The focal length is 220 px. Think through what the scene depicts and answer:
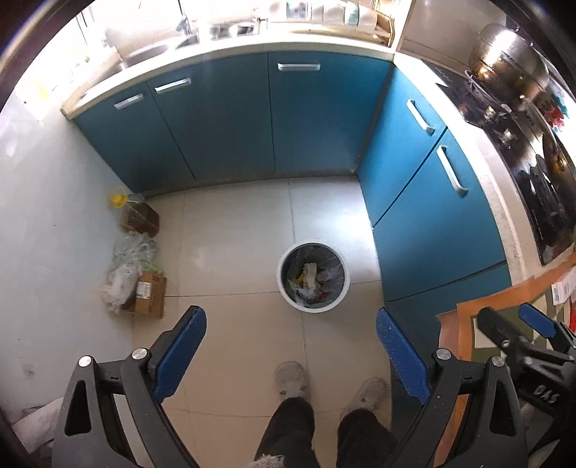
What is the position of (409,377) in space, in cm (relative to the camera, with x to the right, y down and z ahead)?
(5.4, 5.9, 7.2)

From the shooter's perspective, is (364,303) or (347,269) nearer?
(347,269)

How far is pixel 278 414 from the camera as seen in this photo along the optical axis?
0.546 m

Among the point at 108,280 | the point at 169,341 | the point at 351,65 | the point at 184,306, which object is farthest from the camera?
the point at 184,306

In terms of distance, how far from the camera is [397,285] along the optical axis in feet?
2.328

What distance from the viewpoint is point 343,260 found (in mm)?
718

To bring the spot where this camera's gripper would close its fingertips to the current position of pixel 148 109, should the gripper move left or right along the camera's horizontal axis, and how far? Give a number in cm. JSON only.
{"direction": "left", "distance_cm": 50.0}

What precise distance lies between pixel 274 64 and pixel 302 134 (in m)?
0.337

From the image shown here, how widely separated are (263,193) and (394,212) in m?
0.657

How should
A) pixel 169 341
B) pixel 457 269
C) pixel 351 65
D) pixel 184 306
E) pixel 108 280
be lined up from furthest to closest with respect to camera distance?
pixel 184 306 > pixel 108 280 > pixel 351 65 > pixel 457 269 > pixel 169 341

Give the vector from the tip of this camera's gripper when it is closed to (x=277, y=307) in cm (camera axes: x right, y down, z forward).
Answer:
(-4.4, 23.8, 77.8)

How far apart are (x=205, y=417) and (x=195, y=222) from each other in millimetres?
969

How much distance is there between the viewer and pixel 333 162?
3.237ft

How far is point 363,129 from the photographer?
0.776 meters

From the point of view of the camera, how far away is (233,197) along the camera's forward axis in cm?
109.9

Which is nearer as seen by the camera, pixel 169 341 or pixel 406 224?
pixel 169 341

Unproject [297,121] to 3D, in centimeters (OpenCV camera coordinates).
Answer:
(4.0, -46.4, 73.9)

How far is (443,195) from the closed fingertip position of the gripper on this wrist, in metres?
0.514

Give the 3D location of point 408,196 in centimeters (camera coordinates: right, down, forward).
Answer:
(37.9, -15.0, 59.9)

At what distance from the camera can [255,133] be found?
78.5cm

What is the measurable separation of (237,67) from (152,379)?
0.738m

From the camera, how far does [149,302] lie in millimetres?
778

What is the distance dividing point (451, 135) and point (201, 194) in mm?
1135

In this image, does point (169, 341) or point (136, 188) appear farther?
point (136, 188)

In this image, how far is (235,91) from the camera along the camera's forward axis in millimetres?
584

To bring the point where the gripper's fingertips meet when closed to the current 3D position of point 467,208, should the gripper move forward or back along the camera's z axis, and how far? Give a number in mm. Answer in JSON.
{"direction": "forward", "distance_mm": 222}

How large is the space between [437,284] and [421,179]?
296 millimetres
